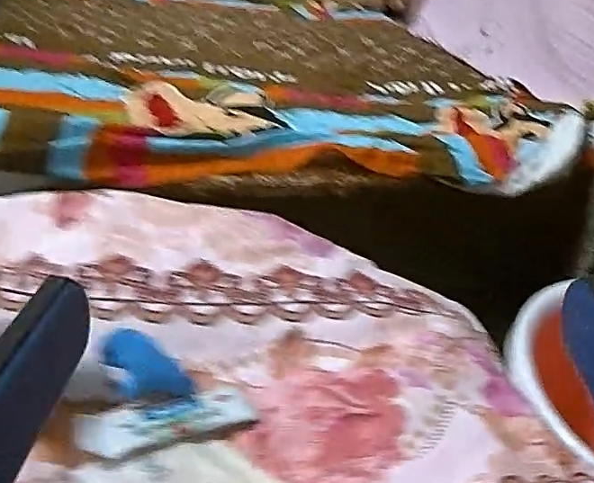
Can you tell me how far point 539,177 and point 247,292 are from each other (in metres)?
0.661

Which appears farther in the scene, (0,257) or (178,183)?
(178,183)

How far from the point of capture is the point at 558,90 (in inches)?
52.16

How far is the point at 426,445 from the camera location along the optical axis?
0.764ft

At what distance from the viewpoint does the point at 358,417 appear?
0.799 ft

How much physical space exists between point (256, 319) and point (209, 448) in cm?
8.5

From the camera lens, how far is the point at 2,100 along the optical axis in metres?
0.703

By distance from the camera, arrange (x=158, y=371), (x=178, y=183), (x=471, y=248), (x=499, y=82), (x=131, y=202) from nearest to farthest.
(x=158, y=371), (x=131, y=202), (x=178, y=183), (x=471, y=248), (x=499, y=82)

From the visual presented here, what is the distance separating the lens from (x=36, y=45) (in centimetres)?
97.4

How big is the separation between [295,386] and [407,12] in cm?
209.4

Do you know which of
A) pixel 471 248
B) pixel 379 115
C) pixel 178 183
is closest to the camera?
pixel 178 183

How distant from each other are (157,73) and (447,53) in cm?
94.9

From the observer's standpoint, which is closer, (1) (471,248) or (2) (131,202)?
(2) (131,202)

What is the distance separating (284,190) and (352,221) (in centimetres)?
11.0

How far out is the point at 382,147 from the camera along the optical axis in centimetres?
77.3

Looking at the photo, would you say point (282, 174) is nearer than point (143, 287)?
No

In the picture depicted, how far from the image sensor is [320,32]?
1565 millimetres

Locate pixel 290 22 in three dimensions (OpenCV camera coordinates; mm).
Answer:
(-24, -671, 1613)

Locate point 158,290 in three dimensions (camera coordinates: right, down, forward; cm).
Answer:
(-7.3, 2.8, 28.7)

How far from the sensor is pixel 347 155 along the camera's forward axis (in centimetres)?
74.2

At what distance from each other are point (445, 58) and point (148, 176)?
3.719 ft

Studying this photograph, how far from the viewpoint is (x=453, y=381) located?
10.57 inches

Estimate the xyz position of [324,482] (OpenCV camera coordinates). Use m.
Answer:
(0.010, 0.102, 0.216)
